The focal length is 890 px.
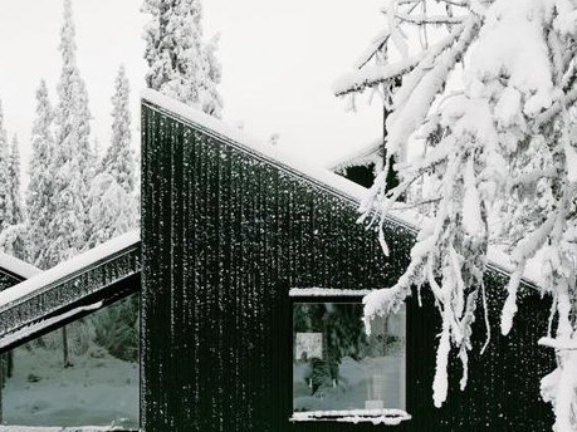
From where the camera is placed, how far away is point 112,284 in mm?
13534

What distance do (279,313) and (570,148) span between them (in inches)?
276

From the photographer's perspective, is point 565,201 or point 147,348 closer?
point 565,201

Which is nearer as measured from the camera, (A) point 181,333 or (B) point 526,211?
(B) point 526,211

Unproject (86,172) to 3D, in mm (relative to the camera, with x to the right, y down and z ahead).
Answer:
(-12477, -2674, 54408)

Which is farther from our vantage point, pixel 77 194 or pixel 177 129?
pixel 77 194

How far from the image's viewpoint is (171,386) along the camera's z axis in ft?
43.1

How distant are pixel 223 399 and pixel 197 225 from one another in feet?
8.65

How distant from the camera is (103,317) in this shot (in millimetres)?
36130

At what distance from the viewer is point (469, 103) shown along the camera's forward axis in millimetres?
7083

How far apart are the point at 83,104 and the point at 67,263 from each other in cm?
4925

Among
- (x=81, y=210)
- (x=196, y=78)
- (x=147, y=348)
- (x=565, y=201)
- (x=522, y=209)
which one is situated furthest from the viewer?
(x=81, y=210)

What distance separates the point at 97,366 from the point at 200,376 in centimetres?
2027

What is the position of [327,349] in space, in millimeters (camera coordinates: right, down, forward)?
(759, 2645, 17690)

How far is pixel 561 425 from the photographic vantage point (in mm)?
6628

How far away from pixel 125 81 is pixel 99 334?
30906mm

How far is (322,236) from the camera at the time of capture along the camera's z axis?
13.5m

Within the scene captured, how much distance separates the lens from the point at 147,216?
44.3 feet

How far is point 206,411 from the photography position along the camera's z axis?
1313 centimetres

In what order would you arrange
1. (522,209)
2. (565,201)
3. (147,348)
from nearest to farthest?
(565,201) < (522,209) < (147,348)

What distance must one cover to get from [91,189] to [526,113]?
42.1 m

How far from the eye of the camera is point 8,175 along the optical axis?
201 feet

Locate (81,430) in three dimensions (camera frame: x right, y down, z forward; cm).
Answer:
(-358, 370, 1516)
